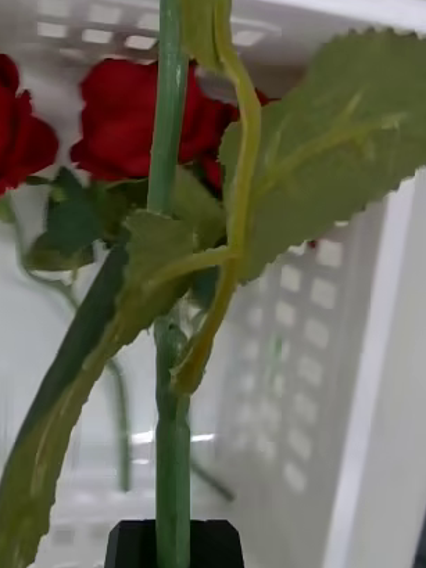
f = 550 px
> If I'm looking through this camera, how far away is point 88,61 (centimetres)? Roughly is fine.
Its depth is about 33 centimetres.
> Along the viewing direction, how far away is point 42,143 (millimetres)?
Its depth is about 283 millimetres.
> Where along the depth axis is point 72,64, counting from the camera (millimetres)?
Estimated at 323 millimetres.
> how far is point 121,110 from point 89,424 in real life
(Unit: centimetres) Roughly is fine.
Straight line: 22 centimetres.
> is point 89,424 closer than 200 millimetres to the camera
no
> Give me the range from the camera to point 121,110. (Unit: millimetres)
It's 295 millimetres away.
